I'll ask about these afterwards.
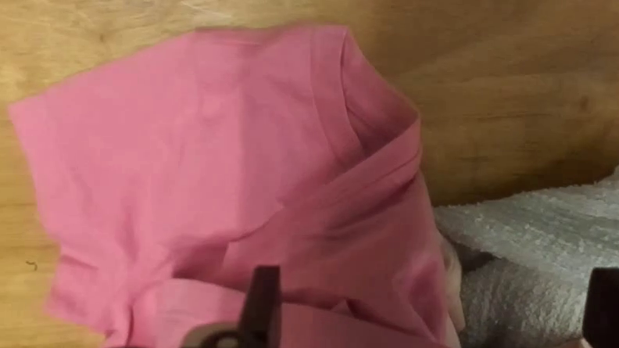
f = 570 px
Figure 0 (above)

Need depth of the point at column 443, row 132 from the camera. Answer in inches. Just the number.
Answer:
9.9
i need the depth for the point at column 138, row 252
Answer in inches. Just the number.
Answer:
9.9
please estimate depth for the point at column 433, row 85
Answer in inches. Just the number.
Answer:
9.7
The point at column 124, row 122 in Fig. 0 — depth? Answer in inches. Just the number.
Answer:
9.6
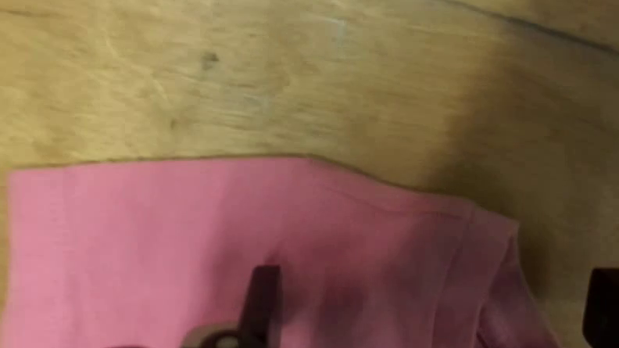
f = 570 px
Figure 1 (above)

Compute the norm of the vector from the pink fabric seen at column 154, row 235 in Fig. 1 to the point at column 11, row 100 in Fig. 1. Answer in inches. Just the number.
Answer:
2.2
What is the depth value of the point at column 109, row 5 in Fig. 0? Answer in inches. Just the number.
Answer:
9.4
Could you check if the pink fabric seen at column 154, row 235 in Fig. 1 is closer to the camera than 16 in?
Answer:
Yes.
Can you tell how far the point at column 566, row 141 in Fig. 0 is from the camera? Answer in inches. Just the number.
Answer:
9.9
